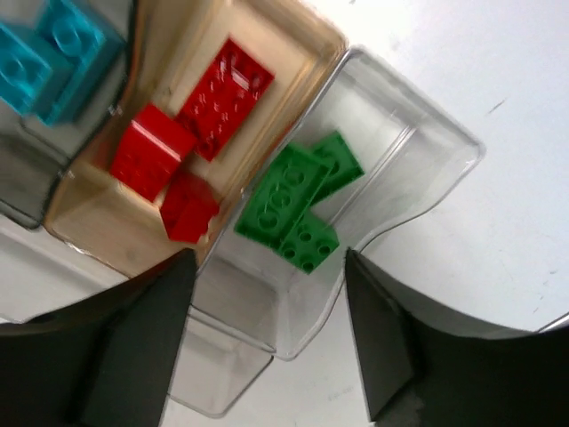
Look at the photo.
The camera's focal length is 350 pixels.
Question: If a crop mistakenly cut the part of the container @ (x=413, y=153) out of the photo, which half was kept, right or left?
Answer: Left

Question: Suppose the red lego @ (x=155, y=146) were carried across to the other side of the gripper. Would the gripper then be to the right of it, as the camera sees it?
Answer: No

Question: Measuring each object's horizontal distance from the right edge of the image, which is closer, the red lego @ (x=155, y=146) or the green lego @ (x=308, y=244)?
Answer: The green lego

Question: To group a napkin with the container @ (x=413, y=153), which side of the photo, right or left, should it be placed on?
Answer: Right

